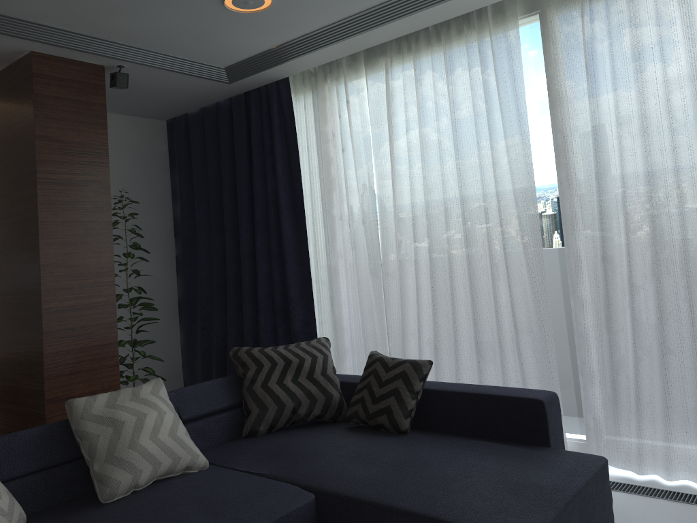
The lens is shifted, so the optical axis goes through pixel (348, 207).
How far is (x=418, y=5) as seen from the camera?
11.0ft

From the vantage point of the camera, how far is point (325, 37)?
3.70m

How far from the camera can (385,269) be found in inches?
157

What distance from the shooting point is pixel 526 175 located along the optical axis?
3.38m

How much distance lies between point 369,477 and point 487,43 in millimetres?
2448

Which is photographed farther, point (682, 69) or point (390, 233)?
point (390, 233)

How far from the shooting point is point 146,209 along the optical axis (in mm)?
5185

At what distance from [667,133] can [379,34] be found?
174 cm

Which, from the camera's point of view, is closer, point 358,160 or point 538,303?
point 538,303

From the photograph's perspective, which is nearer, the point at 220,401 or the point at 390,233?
the point at 220,401

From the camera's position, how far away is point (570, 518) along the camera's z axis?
81.1 inches

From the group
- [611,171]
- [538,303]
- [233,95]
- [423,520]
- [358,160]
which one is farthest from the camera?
[233,95]

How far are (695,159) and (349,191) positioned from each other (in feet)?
6.88

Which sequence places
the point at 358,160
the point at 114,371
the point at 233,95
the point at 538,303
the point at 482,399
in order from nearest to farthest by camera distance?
1. the point at 482,399
2. the point at 538,303
3. the point at 114,371
4. the point at 358,160
5. the point at 233,95

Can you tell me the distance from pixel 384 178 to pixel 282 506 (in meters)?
2.26

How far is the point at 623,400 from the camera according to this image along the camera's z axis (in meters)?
3.00

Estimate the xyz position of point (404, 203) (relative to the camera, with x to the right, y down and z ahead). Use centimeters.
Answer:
(37, -3, 391)

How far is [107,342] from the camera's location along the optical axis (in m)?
3.70

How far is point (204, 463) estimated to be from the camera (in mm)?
2637

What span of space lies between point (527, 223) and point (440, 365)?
103cm

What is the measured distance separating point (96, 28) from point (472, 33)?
7.06 ft

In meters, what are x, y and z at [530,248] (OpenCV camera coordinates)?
(1.02, 0.23, 3.36)

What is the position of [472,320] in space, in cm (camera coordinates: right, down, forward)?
(73, 67, 357)
